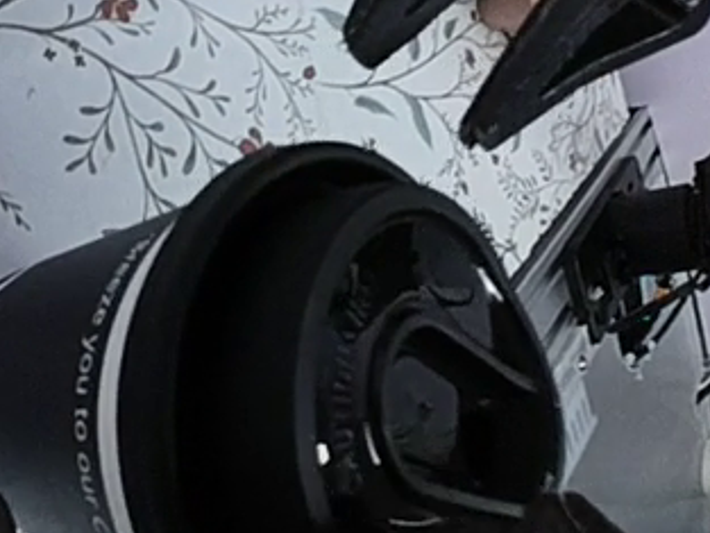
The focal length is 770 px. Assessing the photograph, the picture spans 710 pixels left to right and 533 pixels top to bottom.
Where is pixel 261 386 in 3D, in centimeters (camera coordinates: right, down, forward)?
(-1.1, 1.5, 9.2)

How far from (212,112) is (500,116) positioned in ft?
0.444

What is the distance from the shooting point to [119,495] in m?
0.094

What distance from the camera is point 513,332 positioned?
0.133m

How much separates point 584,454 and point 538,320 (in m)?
0.105

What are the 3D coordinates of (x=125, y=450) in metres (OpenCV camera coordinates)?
(-0.028, 0.023, 0.092)

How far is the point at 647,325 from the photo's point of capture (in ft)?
1.900

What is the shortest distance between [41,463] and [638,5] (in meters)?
0.156

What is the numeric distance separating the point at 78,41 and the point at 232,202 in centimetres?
13.7

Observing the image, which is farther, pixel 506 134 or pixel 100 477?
pixel 506 134

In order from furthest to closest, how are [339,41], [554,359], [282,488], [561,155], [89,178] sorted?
1. [561,155]
2. [554,359]
3. [339,41]
4. [89,178]
5. [282,488]

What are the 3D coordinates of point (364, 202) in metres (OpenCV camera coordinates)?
(0.001, -0.009, 0.109)

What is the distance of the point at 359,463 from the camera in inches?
3.75

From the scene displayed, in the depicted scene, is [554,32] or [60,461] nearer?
[60,461]

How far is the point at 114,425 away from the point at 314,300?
30 mm

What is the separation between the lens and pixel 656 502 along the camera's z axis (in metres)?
0.600

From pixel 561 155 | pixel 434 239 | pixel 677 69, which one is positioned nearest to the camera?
pixel 434 239

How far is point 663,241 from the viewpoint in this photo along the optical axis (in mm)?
506

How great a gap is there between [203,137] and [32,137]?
0.212ft

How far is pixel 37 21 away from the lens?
199 millimetres

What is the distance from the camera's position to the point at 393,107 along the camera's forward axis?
342 mm

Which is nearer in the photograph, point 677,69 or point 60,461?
point 60,461

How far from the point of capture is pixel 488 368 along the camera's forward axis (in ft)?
0.399
